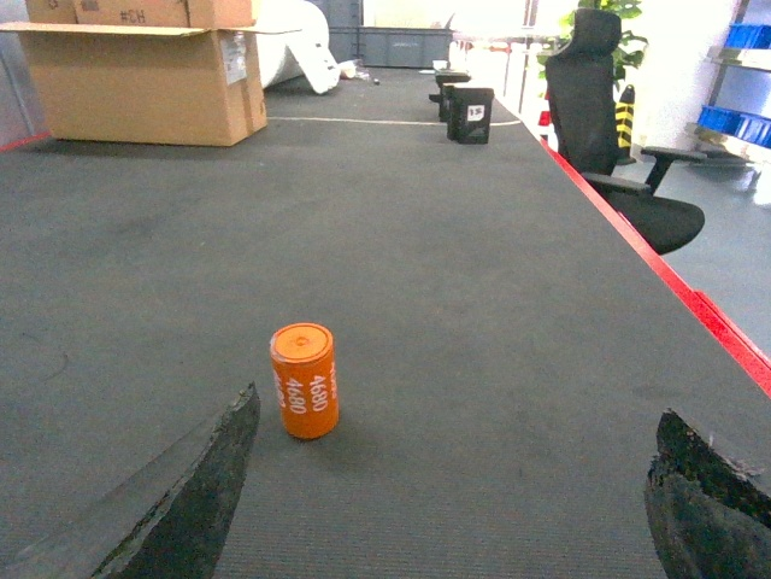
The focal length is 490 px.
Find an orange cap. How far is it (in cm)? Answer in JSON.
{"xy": [302, 381], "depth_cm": 34.2}
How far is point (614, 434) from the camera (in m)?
0.390
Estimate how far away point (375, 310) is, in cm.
54.3
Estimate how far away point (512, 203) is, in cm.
86.5
